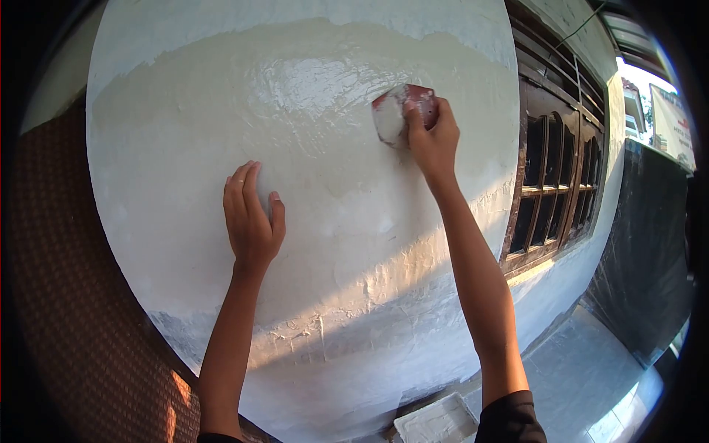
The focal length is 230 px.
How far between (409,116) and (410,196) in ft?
0.47

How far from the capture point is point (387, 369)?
0.61 m

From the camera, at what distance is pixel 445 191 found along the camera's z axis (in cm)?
27.2

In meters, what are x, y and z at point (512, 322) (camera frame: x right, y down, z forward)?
(0.224, 0.135, 0.242)

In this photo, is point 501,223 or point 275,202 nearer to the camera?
point 275,202

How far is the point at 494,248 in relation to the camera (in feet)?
1.64

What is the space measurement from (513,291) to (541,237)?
238 millimetres

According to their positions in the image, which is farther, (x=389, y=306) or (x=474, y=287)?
(x=389, y=306)

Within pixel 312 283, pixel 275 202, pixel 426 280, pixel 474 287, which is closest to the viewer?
pixel 474 287

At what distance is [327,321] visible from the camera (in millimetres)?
452

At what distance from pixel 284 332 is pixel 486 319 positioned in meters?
0.39

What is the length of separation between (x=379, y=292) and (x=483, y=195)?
301 millimetres

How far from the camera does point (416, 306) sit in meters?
0.50

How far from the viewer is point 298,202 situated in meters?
0.34

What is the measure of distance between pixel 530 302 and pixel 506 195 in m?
0.68

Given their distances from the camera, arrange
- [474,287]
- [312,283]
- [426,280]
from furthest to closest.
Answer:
[426,280] → [312,283] → [474,287]

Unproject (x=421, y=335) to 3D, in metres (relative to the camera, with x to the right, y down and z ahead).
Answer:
(0.189, 0.305, 0.564)

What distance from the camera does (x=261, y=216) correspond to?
287 millimetres

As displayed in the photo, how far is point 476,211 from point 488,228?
0.240ft

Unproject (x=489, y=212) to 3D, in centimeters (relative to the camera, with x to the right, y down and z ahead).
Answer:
(30.4, -3.4, 44.5)

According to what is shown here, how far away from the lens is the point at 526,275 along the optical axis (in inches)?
25.24

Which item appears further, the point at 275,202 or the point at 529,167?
the point at 529,167

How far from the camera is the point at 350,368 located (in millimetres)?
555
